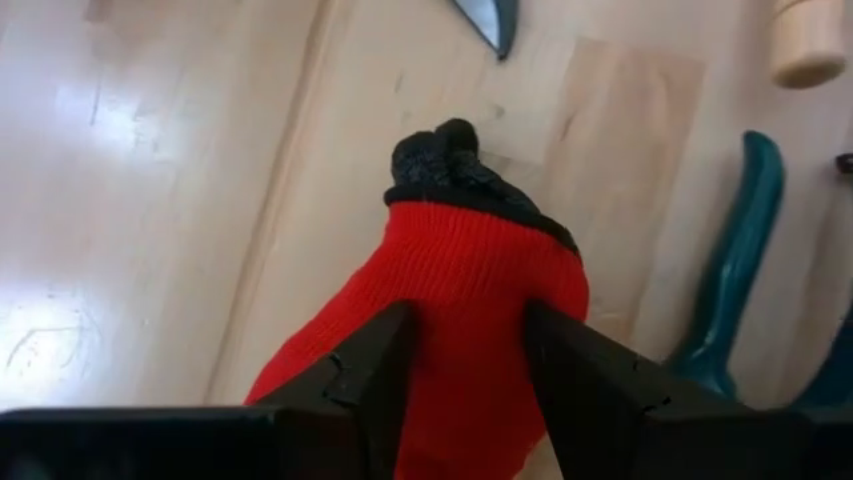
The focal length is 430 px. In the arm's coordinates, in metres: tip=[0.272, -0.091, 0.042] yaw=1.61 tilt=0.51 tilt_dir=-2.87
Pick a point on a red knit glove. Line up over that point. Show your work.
Red knit glove: pixel (459, 314)
Where the gripper would land: (470, 319)
Error right in the image ≈ -0.002 m
Error up in the image ≈ 0.001 m
Image right, in the arm's axes = (cos(yaw), sin(yaw)) = (cos(1.61), sin(1.61)) = (-0.039, 0.999)
Image up, in the arm's axes = (-sin(yaw), cos(yaw)) = (-0.999, -0.039)
Move = error right * image right + error up * image up = -0.002 * (-0.039, 0.999) + 0.001 * (-0.999, -0.039) = (-0.001, -0.002) m
Target = tip + move = (0.272, -0.091) + (-0.001, -0.002) = (0.271, -0.093) m
Length of the move = sqrt((-0.001)^2 + (-0.002)^2) = 0.002 m
Lined up already (within 0.02 m)? 0.002 < 0.02, so yes
